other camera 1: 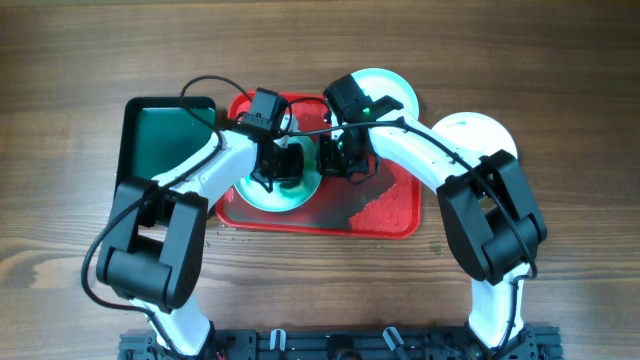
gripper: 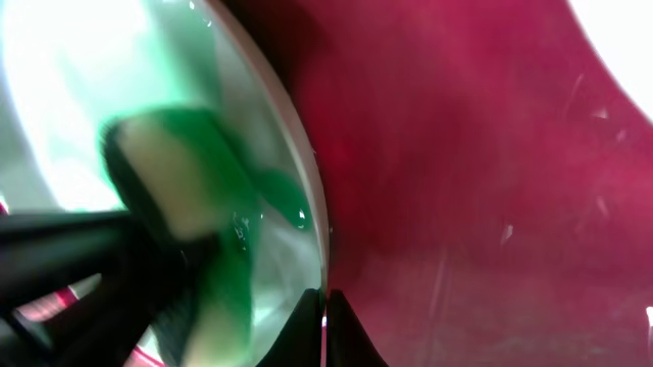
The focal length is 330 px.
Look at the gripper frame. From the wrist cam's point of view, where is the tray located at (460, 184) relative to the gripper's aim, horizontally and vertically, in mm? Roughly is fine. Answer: right 35 millimetres; up 35 millimetres
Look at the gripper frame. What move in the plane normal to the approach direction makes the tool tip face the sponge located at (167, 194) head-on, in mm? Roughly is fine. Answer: left 47 millimetres; up 26 millimetres
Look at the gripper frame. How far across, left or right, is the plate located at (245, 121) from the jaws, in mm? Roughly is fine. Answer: left 24 millimetres
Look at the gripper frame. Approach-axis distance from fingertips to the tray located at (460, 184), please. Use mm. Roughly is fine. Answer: 6 millimetres
